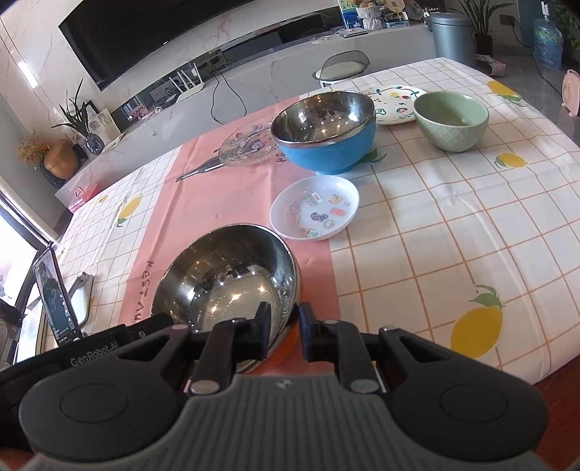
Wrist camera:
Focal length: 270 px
Depth-wise, which is further back, the painted white plate at pixel [394, 105] or the checked lemon tablecloth at pixel [452, 236]?
[A] the painted white plate
[B] the checked lemon tablecloth

A

From the camera, how far is the spot at pixel [232, 93]?
[A] 0.727 meters
[B] 1.357 meters

B

How much farther from the camera is the spot at pixel [119, 101] than the small white sticker plate at pixel [315, 214]?
[A] 0.594 meters
[B] 0.287 meters
[C] 1.231 meters
[D] 2.549 meters

C

ok so the spot at pixel [112, 54] and the spot at pixel [426, 190], which one is further away from the camera in this shot
[A] the spot at pixel [426, 190]
[B] the spot at pixel [112, 54]

B

